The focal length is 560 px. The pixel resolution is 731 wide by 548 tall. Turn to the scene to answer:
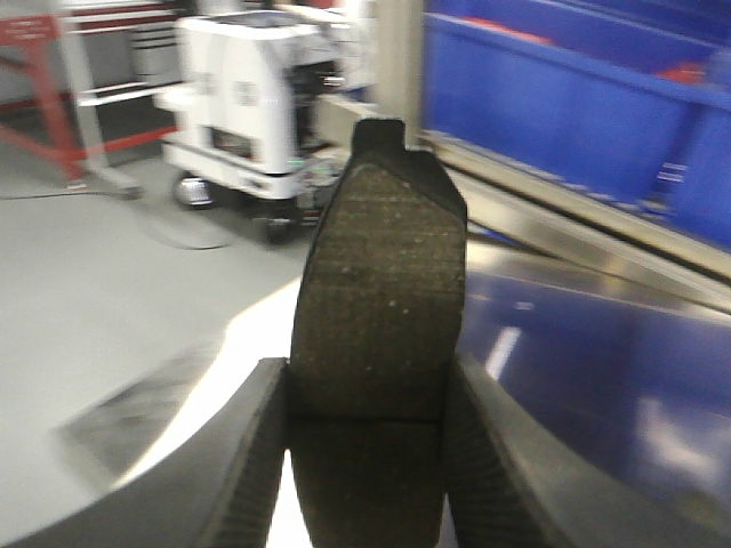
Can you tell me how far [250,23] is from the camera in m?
2.06

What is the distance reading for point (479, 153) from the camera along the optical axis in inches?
31.70

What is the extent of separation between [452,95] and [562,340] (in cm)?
42.7

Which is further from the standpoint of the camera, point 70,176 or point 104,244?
point 70,176

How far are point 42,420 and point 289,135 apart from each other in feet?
4.06

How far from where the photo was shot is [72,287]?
207.7cm

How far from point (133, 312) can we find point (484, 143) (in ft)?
4.97

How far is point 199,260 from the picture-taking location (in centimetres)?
224.2

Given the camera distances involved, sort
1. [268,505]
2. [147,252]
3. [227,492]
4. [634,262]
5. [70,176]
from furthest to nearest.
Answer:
[70,176] → [147,252] → [634,262] → [268,505] → [227,492]

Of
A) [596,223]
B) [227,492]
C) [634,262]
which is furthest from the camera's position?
[596,223]

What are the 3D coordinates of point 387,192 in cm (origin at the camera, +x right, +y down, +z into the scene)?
(0.5, -1.3, 11.6)

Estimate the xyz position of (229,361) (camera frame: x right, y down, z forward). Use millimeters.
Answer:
(-127, 98, 532)

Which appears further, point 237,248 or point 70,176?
point 70,176

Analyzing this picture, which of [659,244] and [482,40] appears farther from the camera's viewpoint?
[482,40]

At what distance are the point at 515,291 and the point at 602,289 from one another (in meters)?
0.10

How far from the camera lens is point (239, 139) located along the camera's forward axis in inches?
86.85

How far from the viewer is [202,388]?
502 mm

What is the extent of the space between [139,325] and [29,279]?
566mm

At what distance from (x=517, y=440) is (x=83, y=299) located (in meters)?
2.18

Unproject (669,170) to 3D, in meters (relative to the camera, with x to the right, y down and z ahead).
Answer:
(0.384, -0.109, 0.715)

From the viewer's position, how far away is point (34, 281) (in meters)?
2.10

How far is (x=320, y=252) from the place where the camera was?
0.382 feet

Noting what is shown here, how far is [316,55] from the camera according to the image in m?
2.08
